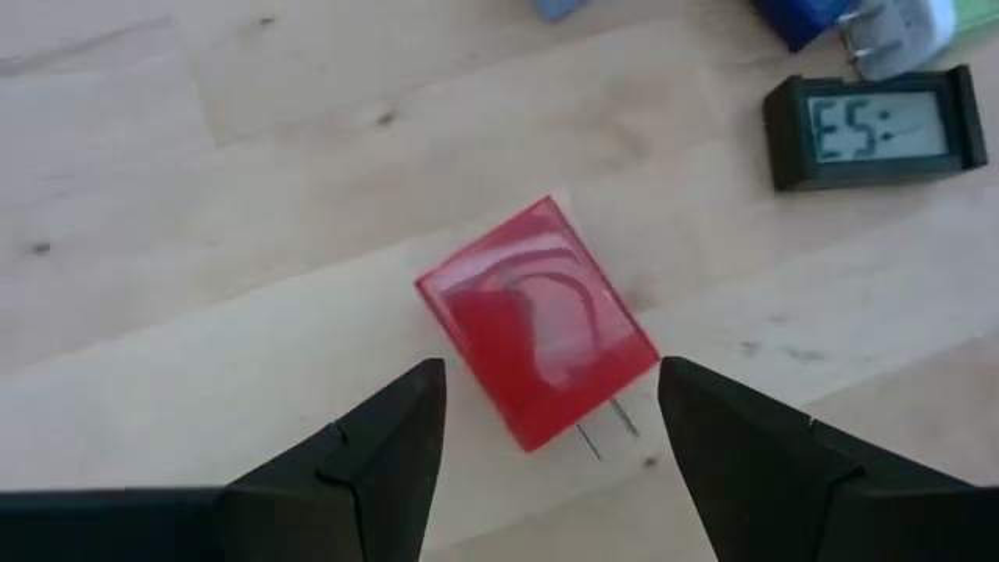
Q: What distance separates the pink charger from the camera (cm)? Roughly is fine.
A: Looks like 13 cm.
